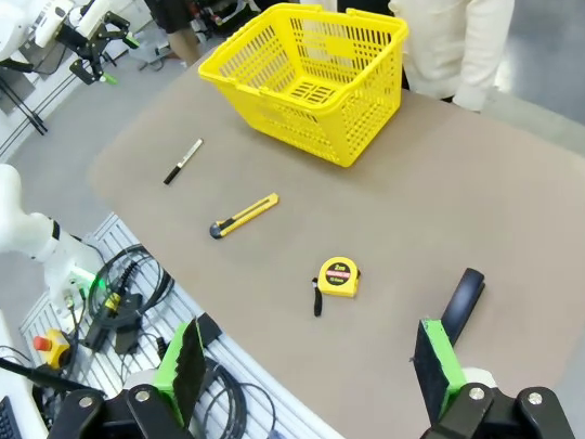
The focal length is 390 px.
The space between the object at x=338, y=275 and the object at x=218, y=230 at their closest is 17.4 cm.
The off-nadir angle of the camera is 38°.
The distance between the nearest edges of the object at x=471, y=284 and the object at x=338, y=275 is 13.5 cm.
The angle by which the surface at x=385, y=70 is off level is 78°.
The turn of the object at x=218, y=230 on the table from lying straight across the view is 26°.
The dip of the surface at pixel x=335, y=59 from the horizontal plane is 84°.
